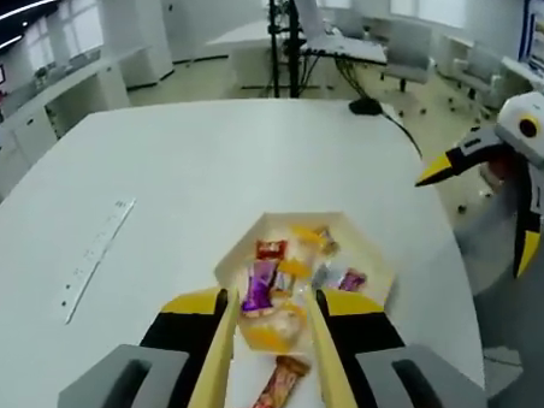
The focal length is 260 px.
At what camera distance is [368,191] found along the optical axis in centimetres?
42.4

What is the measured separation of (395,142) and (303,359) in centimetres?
49.1

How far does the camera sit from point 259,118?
64.3 cm

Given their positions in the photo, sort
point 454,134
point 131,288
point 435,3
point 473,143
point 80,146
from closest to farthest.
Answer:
point 473,143, point 131,288, point 80,146, point 454,134, point 435,3

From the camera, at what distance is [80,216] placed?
424 mm

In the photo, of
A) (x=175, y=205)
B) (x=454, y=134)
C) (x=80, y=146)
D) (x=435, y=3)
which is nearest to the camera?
(x=175, y=205)

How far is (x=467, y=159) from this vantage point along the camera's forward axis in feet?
0.729

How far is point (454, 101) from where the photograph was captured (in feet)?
7.938

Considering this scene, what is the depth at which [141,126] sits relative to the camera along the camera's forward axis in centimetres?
68.4

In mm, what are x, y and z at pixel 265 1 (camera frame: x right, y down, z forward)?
(-93, -3251, 3165)

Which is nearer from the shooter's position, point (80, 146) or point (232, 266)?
point (232, 266)

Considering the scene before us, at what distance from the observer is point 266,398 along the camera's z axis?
8.04 inches

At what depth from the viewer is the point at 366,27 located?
314.2 cm

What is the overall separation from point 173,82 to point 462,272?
417.2 centimetres

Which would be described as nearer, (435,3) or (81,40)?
(435,3)

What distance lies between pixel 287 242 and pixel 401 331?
0.636ft

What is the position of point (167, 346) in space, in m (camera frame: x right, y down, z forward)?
(-0.032, 0.045, 0.066)

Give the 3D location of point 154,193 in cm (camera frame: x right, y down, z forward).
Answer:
(-22.9, -1.8, 46.0)

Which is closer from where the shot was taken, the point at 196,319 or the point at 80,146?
the point at 196,319

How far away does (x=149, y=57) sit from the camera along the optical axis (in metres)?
3.226

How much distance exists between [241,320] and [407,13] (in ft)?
15.761

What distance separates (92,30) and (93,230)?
16.500ft

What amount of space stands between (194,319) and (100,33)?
5.173 metres
